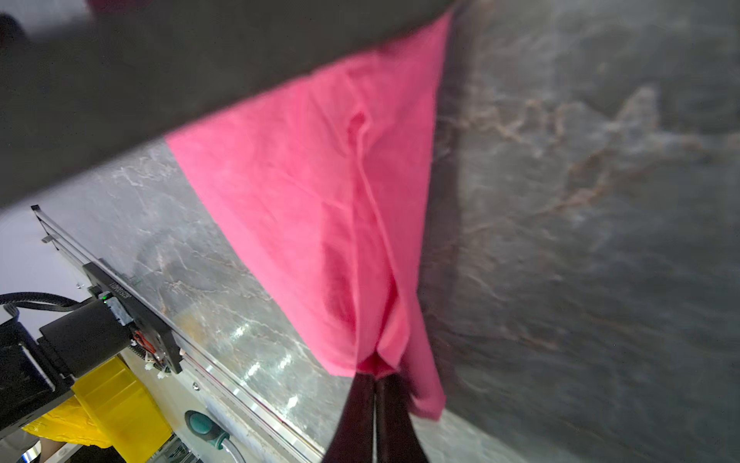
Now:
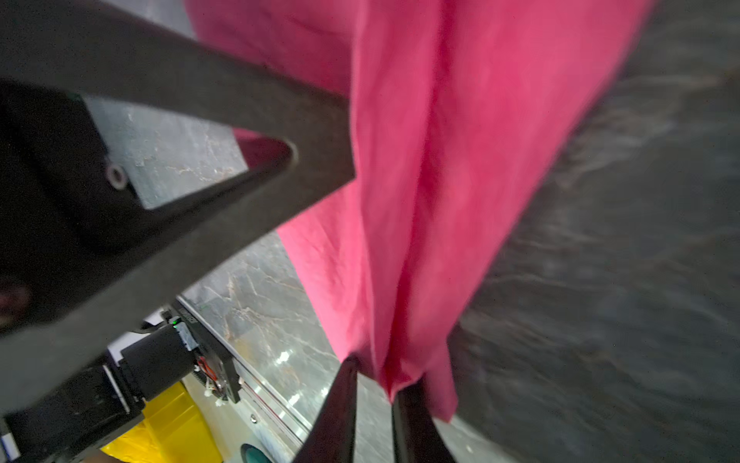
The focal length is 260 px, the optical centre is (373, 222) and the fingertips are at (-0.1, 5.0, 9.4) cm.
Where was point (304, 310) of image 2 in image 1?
[229, 282]
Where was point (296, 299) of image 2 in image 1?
[222, 273]
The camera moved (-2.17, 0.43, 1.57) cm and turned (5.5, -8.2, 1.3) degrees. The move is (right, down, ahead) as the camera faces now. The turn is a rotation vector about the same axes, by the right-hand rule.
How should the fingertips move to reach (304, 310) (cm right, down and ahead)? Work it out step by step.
In image 1: (229, 282)
Lens distortion: small
Without the rotation = (229, 282) rotated by (-5.5, 8.2, -1.3) degrees = (273, 307)
Parallax in x = 273 − 304 = -31 px
Pixels from centre = 273 − 373 = -100 px
Depth = (focal length × move right − pixels from centre × move ahead) ÷ parallax = (260 × (-2.17) − (-100) × 1.57) ÷ (-31) = (-564.2 − (-157)) ÷ (-31) = -407.2 ÷ (-31) = 13.1 cm
Right of the camera ≈ -3.5 cm
Down from the camera ≈ 4.1 cm
Offset = (right, down, depth) − fingertips = (-3.5, 4.1, 13.1) − (-0.1, 5.0, 9.4) = (-3.4, -0.9, 3.7) cm
Between the fingers? no
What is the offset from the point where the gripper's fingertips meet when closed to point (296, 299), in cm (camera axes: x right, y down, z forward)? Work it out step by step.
In image 1: (222, 273)
Lens distortion: small
Without the rotation = (222, 273) rotated by (-5.5, 8.2, -1.3) degrees = (267, 298)
Parallax in x = 267 − 296 = -29 px
Pixels from centre = 267 − 373 = -106 px
Depth = (focal length × move right − pixels from centre × move ahead) ÷ parallax = (260 × (-2.17) − (-106) × 1.57) ÷ (-29) = (-564.2 − (-166.42)) ÷ (-29) = -397.78 ÷ (-29) = 13.7 cm
Right of the camera ≈ -4.1 cm
Down from the camera ≈ 3.8 cm
Offset = (right, down, depth) − fingertips = (-4.1, 3.8, 13.7) − (-0.1, 5.0, 9.4) = (-4.0, -1.2, 4.3) cm
Between the fingers? no
